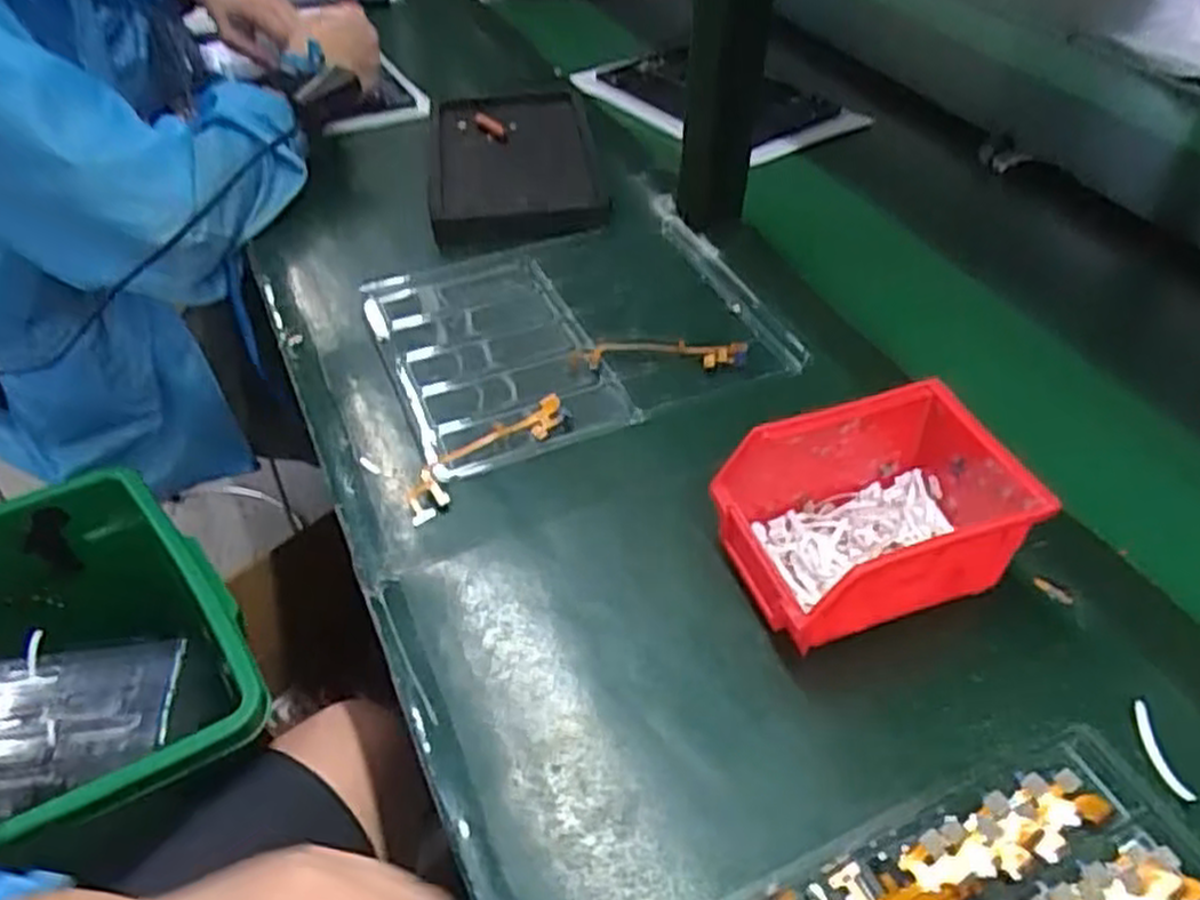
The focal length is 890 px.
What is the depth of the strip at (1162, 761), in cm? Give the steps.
Edge pixels: (1133, 702), (1188, 804)
Real size ≈ 5.4 cm
Size in pixels = √((1188 − 1133)² + (804 − 702)²) = 116 px
Depth = focal length × real size ÷ size in pixels = 890 × 5.4 ÷ 116 = 41.4 cm
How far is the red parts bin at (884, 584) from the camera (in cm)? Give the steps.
Edge pixels: (734, 571), (1031, 470)
Real size ≈ 16.7 cm
Size in pixels = √((1031 − 734)² + (571 − 470)²) = 314 px
Depth = focal length × real size ÷ size in pixels = 890 × 16.7 ÷ 314 = 47.3 cm
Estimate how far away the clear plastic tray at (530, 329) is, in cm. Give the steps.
Edge pixels: (394, 388), (741, 278)
Real size ≈ 27.2 cm
Size in pixels = √((741 − 394)² + (388 − 278)²) = 364 px
Depth = focal length × real size ÷ size in pixels = 890 × 27.2 ÷ 364 = 66.5 cm
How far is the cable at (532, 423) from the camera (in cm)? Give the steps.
Edge pixels: (408, 506), (560, 401)
Real size ≈ 11.7 cm
Size in pixels = √((560 − 408)² + (506 − 401)²) = 185 px
Depth = focal length × real size ÷ size in pixels = 890 × 11.7 ÷ 185 = 56.3 cm
